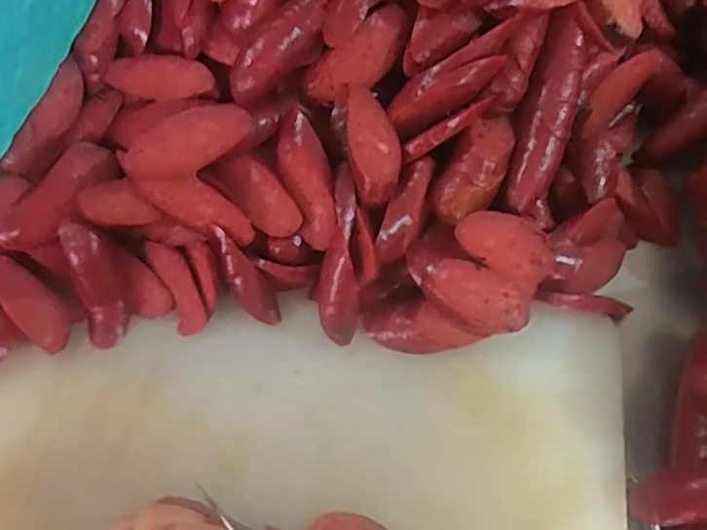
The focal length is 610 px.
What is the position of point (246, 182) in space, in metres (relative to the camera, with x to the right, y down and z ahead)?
(-0.071, -0.055, 0.409)

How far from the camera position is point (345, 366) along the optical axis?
1.357 feet

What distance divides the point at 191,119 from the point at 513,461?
0.296m

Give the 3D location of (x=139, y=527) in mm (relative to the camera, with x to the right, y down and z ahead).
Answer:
(-107, 131, 305)

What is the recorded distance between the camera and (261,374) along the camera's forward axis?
409 mm

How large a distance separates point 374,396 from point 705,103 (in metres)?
0.369

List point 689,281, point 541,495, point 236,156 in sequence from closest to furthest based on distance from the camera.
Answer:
point 541,495
point 236,156
point 689,281

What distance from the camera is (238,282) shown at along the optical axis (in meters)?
0.416

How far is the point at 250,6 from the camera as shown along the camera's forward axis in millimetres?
405

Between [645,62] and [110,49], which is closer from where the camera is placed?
[110,49]

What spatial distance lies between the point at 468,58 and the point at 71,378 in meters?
0.336

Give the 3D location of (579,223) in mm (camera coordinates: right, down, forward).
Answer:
(165, -30, 445)

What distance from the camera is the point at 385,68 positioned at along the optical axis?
0.421 meters

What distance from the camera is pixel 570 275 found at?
43.0 cm

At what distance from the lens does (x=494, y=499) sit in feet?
1.212

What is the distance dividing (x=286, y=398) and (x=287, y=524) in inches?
3.03

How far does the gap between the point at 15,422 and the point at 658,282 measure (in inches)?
19.44

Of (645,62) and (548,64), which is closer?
(548,64)

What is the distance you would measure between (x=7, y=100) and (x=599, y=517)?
44.1cm

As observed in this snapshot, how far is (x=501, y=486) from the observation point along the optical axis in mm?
372

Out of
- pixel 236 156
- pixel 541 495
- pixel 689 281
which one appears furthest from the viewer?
pixel 689 281

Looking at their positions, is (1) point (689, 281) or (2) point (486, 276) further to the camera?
(1) point (689, 281)

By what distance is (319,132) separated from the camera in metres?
0.413
